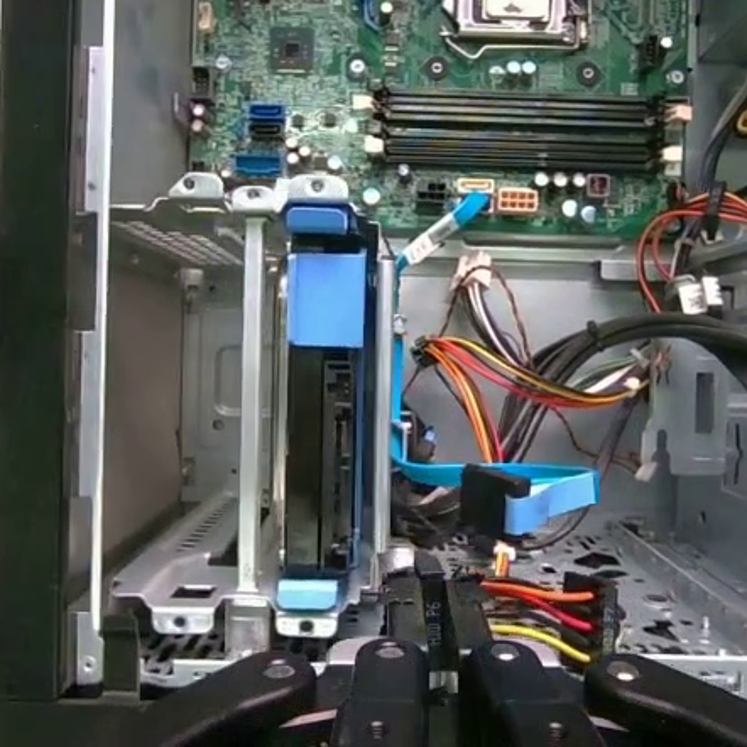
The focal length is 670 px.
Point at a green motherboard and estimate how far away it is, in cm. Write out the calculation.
Position in the image: (430, 70)
Endpoints: (193, 87), (687, 87)
Size in pixels = 687 - 193 = 494 px
Actual size: about 24.6 cm
Distance = focal length * actual size / size in pixels = 670 * 24.6 / 494 = 33.4 cm
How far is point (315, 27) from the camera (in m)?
0.334
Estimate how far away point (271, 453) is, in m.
0.202
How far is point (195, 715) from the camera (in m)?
0.096
